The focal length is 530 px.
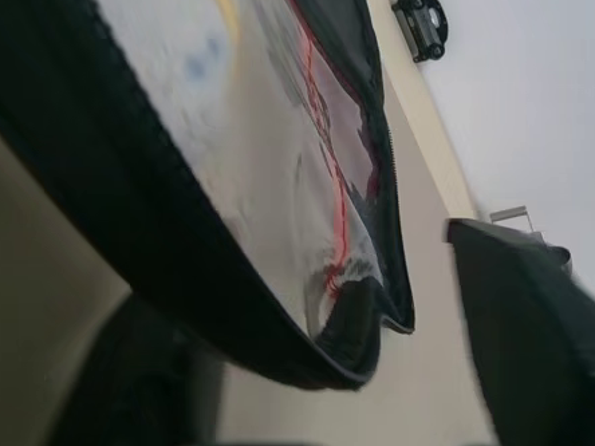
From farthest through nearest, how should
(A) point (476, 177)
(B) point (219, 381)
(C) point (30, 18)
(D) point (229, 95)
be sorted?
(A) point (476, 177), (D) point (229, 95), (B) point (219, 381), (C) point (30, 18)

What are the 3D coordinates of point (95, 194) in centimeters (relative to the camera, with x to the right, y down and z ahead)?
(-2.4, -0.3, 6.2)

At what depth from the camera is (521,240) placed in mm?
85

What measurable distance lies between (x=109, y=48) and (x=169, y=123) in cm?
4.3

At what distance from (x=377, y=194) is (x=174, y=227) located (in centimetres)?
20.5

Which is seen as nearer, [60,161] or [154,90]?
[60,161]

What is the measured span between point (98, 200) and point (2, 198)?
1.45 inches

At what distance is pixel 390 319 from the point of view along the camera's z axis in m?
0.23

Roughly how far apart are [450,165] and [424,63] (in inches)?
5.04

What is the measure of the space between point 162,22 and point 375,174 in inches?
7.19

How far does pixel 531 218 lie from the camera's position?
713 millimetres

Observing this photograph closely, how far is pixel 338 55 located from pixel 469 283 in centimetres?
15.5

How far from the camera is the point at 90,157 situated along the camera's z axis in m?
0.06

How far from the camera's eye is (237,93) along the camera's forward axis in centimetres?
12.1

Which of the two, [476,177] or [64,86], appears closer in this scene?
[64,86]

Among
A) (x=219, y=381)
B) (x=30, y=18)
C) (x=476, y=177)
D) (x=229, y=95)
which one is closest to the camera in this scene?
(x=30, y=18)

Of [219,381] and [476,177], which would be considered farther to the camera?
[476,177]

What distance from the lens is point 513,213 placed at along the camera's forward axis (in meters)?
0.69

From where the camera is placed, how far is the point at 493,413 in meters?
0.08

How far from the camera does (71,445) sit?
0.225 ft

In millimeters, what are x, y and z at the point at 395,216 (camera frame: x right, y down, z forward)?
(50, -3, 270)

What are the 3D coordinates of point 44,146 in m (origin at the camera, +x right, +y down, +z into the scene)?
(-0.028, -0.008, 0.058)

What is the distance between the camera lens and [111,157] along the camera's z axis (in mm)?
60
